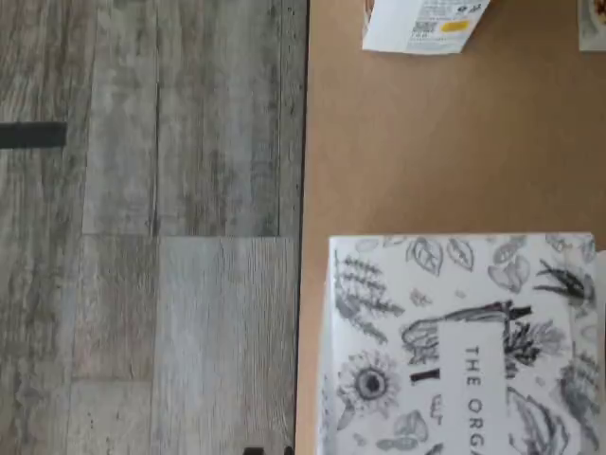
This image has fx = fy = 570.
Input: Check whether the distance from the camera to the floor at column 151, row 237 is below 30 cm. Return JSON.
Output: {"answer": false}
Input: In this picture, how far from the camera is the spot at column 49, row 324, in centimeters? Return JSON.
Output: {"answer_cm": 38.5}
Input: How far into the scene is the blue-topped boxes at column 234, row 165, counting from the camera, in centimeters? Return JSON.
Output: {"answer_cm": null}
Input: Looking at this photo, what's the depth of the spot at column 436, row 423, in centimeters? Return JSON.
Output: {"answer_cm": 12.9}
